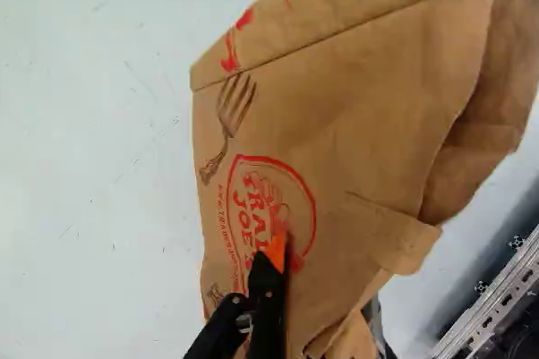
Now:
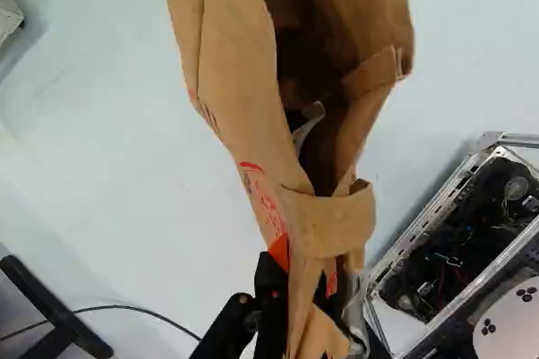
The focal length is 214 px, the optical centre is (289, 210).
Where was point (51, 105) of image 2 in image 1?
out of view
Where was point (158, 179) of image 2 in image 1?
[75, 246]
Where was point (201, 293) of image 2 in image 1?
out of view
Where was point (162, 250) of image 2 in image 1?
[106, 345]
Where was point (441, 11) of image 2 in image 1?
out of view
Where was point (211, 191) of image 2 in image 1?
[161, 255]
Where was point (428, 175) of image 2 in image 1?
[516, 190]
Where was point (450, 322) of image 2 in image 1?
out of view
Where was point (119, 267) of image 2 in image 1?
out of view
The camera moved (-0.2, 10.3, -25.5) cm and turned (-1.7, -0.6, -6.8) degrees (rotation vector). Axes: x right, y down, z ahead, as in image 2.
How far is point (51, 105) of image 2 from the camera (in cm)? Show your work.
Match in image 1: out of view, so can't triangulate
Depth ~ 59.6 cm
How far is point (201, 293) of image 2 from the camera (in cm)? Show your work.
Match in image 1: out of view, so can't triangulate
Depth ~ 79.8 cm
